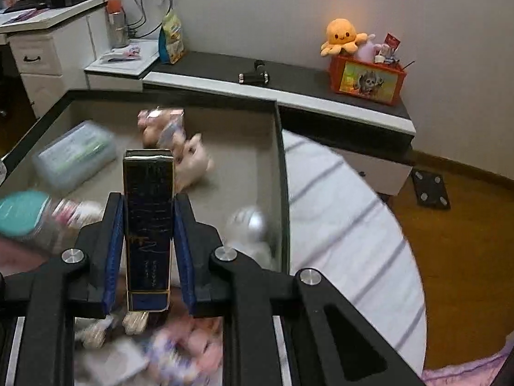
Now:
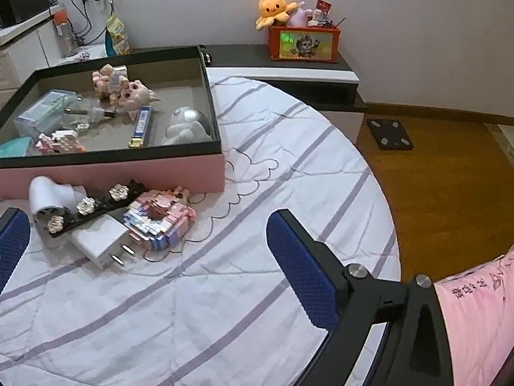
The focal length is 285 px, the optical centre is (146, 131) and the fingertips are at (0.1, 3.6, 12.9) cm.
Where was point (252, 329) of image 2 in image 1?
out of view
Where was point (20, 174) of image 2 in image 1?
[28, 252]
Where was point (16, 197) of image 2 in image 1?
[23, 265]
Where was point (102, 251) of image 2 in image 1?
[112, 384]
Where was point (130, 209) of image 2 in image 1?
[155, 342]
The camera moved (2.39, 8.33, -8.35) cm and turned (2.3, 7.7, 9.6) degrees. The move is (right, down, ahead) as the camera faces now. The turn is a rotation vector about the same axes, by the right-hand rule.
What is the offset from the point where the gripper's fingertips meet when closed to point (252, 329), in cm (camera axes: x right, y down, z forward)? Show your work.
In image 1: out of view, so can't triangulate
Estimated depth ≈ 14.8 cm
Right of the camera ≈ 7.2 cm
Down from the camera ≈ 13.4 cm
From the fingertips = (right, down, depth) - fingertips = (7.2, 13.4, 14.8) - (0.1, 3.6, 12.9) = (7.1, 9.8, 1.9) cm
Between the fingers? no
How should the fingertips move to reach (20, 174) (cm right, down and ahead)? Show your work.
In image 1: (28, 252)
Lens distortion: too large to triangulate
Estimated depth ≈ 27.1 cm
Right of the camera ≈ -13.0 cm
Down from the camera ≈ 4.4 cm
From the fingertips = (right, down, depth) - fingertips = (-13.0, 4.4, 27.1) - (0.1, 3.6, 12.9) = (-13.1, 0.8, 14.2) cm
Between the fingers? no
